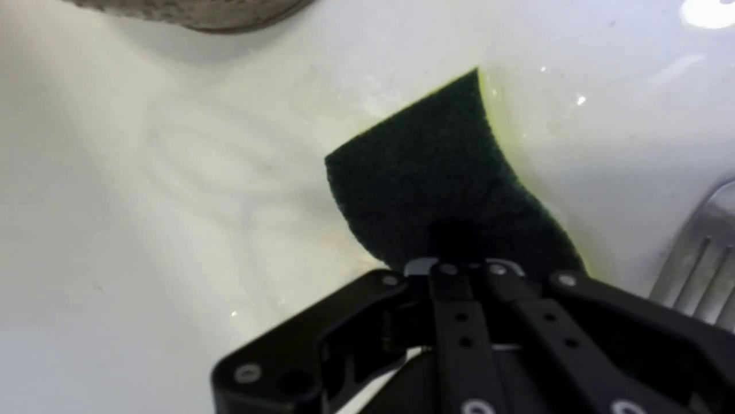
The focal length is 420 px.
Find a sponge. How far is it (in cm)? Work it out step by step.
Pixel: (434, 200)
Edge pixels: (373, 256), (516, 177)
Span in pixels = √((516 − 373)² + (256 − 177)²) = 163 px
Actual span ≈ 6.6 cm
Depth = focal length × actual span ÷ span in pixels = 420 × 6.6 ÷ 163 = 17.0 cm
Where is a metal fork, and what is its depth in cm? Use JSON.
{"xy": [695, 283], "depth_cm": 14.5}
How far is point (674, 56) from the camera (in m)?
0.14
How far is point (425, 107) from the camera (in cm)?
15.5
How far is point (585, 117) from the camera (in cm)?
15.2
